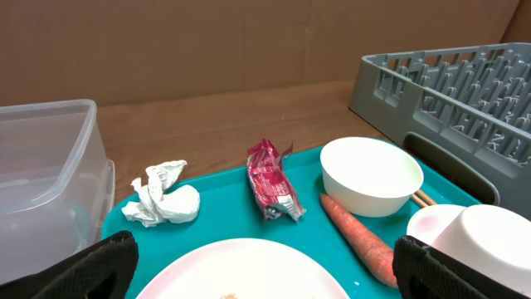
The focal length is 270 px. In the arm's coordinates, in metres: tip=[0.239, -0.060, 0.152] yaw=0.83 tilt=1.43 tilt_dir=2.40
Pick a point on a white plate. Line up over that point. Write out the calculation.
White plate: pixel (251, 268)
Going straight down, the gripper lands: below the picture
Gap right in the picture ≈ -0.008 m
Gap up in the picture ≈ 0.086 m
Picture right, in the arm's axes = (cos(yaw), sin(yaw)) = (cos(0.83), sin(0.83)) = (0.675, 0.738)
Picture up, in the arm's axes = (-sin(yaw), cos(yaw)) = (-0.738, 0.675)
Move = gap right × picture right + gap up × picture up = -0.008 × (0.675, 0.738) + 0.086 × (-0.738, 0.675) = (-0.069, 0.052) m
Target = tip + move = (0.239, -0.060) + (-0.069, 0.052) = (0.170, -0.008) m
Length of the move = √((-0.069)² + 0.052²) = 0.086 m
Already lined up (within 0.02 m)? 0.086 ≥ 0.02, so no
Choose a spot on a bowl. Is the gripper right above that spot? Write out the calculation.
Bowl: pixel (373, 175)
Going straight down, the gripper lands: below the picture
Gap right in the picture ≈ 0.146 m
Gap up in the picture ≈ 0.216 m
Picture right, in the arm's axes = (cos(yaw), sin(yaw)) = (cos(0.83), sin(0.83)) = (0.675, 0.738)
Picture up, in the arm's axes = (-sin(yaw), cos(yaw)) = (-0.738, 0.675)
Move = gap right × picture right + gap up × picture up = 0.146 × (0.675, 0.738) + 0.216 × (-0.738, 0.675) = (-0.061, 0.254) m
Target = tip + move = (0.239, -0.060) + (-0.061, 0.254) = (0.178, 0.194) m
Length of the move = √((-0.061)² + 0.254²) = 0.261 m
Lined up (within 0.02 m)? 0.261 ≥ 0.02, so no
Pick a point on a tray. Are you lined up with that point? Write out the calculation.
Tray: pixel (229, 219)
Going straight down, the gripper lands: below the picture
Gap right in the picture ≈ -0.037 m
Gap up in the picture ≈ 0.153 m
Picture right, in the arm's axes = (cos(yaw), sin(yaw)) = (cos(0.83), sin(0.83)) = (0.675, 0.738)
Picture up, in the arm's axes = (-sin(yaw), cos(yaw)) = (-0.738, 0.675)
Move = gap right × picture right + gap up × picture up = -0.037 × (0.675, 0.738) + 0.153 × (-0.738, 0.675) = (-0.138, 0.076) m
Target = tip + move = (0.239, -0.060) + (-0.138, 0.076) = (0.101, 0.016) m
Length of the move = √((-0.138)² + 0.076²) = 0.158 m
Lined up (within 0.02 m)? 0.158 ≥ 0.02, so no
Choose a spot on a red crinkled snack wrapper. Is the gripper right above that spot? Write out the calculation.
Red crinkled snack wrapper: pixel (274, 203)
Going straight down, the gripper lands: below the picture
Gap right in the picture ≈ 0.013 m
Gap up in the picture ≈ 0.150 m
Picture right, in the arm's axes = (cos(yaw), sin(yaw)) = (cos(0.83), sin(0.83)) = (0.675, 0.738)
Picture up, in the arm's axes = (-sin(yaw), cos(yaw)) = (-0.738, 0.675)
Move = gap right × picture right + gap up × picture up = 0.013 × (0.675, 0.738) + 0.150 × (-0.738, 0.675) = (-0.102, 0.111) m
Target = tip + move = (0.239, -0.060) + (-0.102, 0.111) = (0.137, 0.051) m
Length of the move = √((-0.102)² + 0.111²) = 0.151 m
Lined up (within 0.02 m)? 0.151 ≥ 0.02, so no
